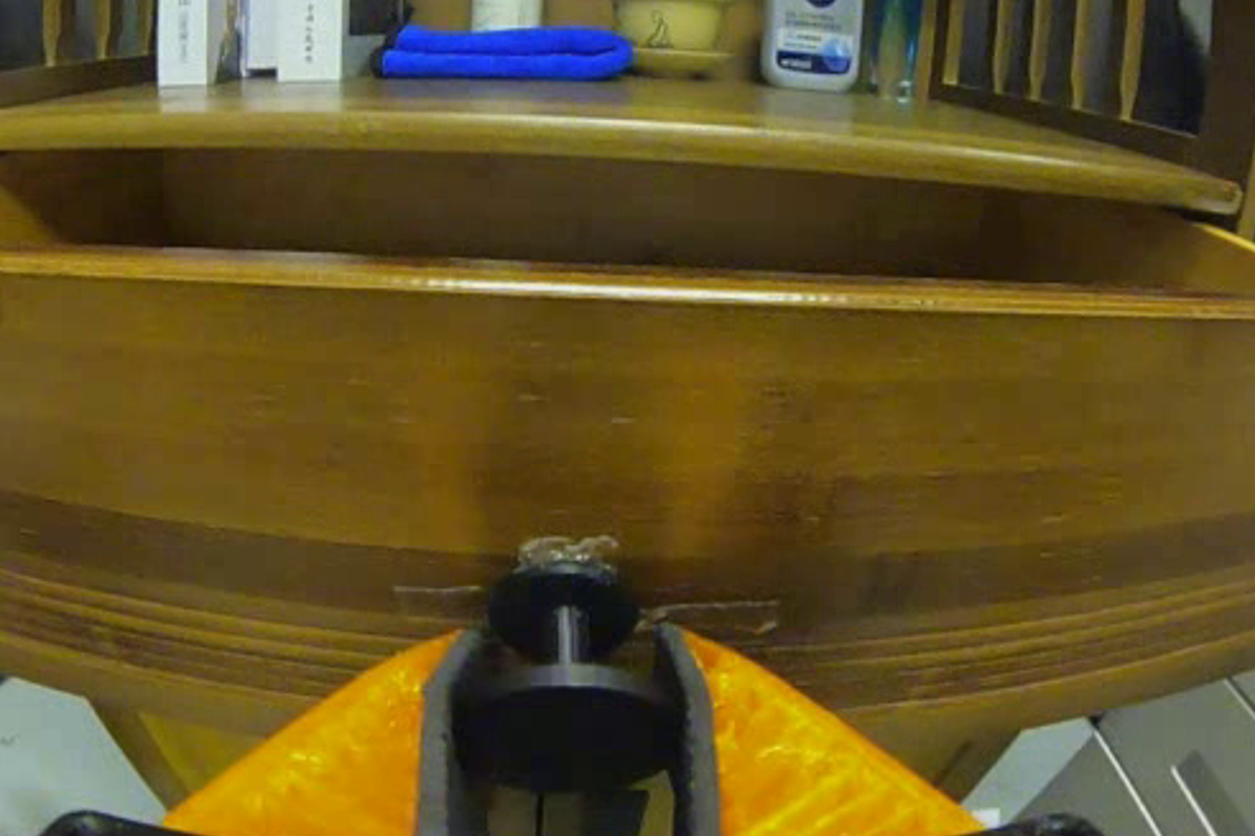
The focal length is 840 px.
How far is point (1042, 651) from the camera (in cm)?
15.3
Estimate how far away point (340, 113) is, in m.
0.26
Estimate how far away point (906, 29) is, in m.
0.48
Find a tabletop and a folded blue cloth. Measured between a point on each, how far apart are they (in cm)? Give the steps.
Tabletop: pixel (595, 123), depth: about 25.8 cm
Folded blue cloth: pixel (503, 52), depth: about 42.1 cm
Difference across the image: about 10.1 cm
Depth difference = 42.1 - 25.8 = 16.3 cm
Distance = sqrt(difference across the image^2 + depth difference^2) = sqrt(10.1^2 + 16.3^2) = 19.2 cm
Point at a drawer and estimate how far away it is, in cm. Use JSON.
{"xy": [572, 460], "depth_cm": 13.4}
